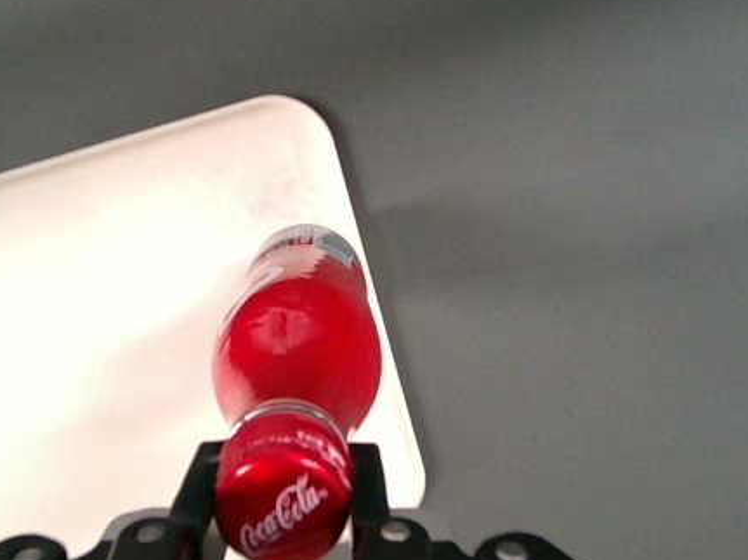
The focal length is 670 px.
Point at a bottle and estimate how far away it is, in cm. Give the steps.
Pixel: (297, 351)
Opposite edges: (217, 396), (374, 396)
Apparent size = 374 − 217 = 157 px
Actual size ≈ 4.5 cm
Depth = focal length × actual size / apparent size = 670 × 4.5 / 157 = 19.2 cm
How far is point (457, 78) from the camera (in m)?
0.367
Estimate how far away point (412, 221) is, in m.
0.381
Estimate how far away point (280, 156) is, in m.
0.373
